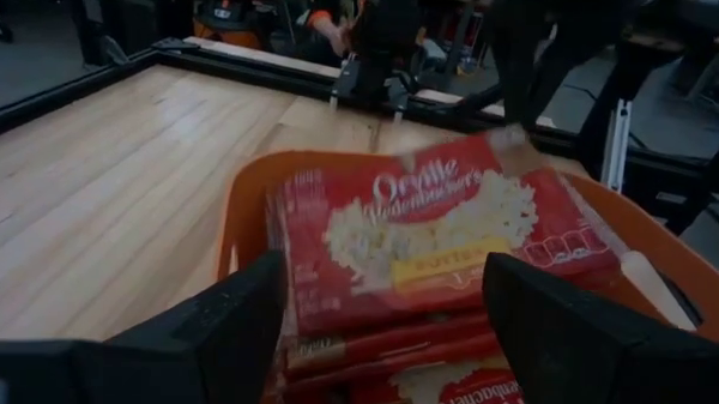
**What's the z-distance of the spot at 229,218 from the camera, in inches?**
I'd say 7.9 in.

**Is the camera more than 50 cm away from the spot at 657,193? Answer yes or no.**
Yes

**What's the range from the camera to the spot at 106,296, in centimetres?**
That's 27.6 cm.

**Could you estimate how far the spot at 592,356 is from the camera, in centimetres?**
Somewhere near 6.5 cm.

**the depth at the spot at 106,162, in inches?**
That's 15.9 in.

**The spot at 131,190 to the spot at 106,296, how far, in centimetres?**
That's roughly 13.5 cm.

